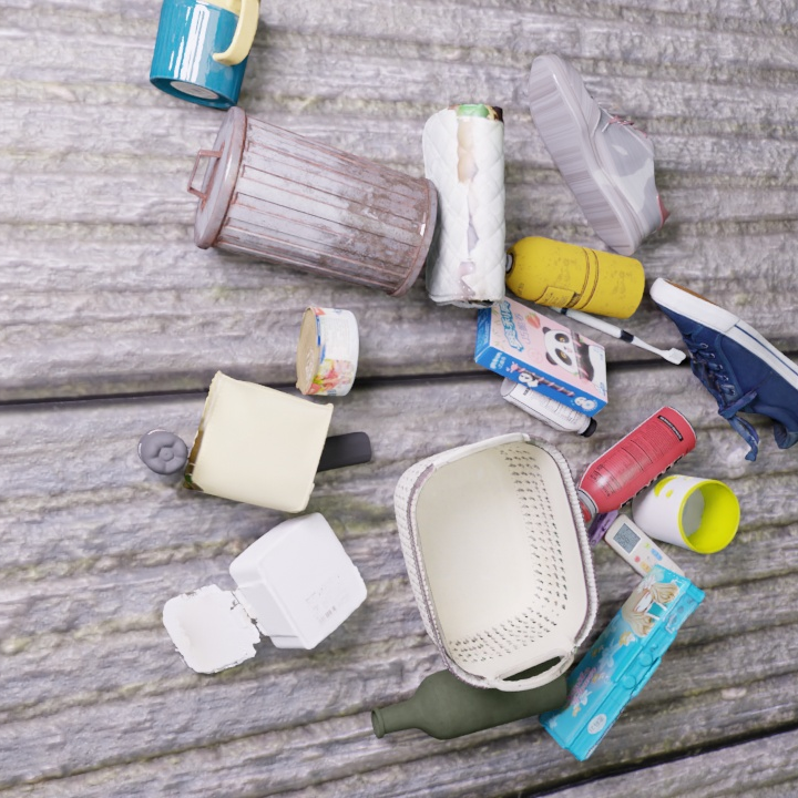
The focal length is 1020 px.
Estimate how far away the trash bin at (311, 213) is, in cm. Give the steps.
Endpoints: (193, 164), (428, 254)
True size ≈ 23.6 cm
Size in pixels = sqrt((428 - 193)^2 + (254 - 164)^2) = 252 px
Distance from the camera = focal length * true size / size in pixels = 1020 * 23.6 / 252 = 95.5 cm
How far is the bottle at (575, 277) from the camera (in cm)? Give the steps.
Endpoints: (508, 263), (642, 294)
True size ≈ 15.1 cm
Size in pixels = sqrt((642 - 508)^2 + (294 - 263)^2) = 138 px
Distance from the camera = focal length * true size / size in pixels = 1020 * 15.1 / 138 = 111.6 cm
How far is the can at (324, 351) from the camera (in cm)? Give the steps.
Endpoints: (327, 308), (327, 395)
True size ≈ 8.5 cm
Size in pixels = 395 - 308 = 87 px
Distance from the camera = focal length * true size / size in pixels = 1020 * 8.5 / 87 = 99.7 cm
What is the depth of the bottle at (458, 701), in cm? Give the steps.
Endpoints: (374, 733), (566, 675)
True size ≈ 21.3 cm
Size in pixels = sqrt((566 - 374)^2 + (733 - 675)^2) = 201 px
Distance from the camera = focal length * true size / size in pixels = 1020 * 21.3 / 201 = 108.1 cm
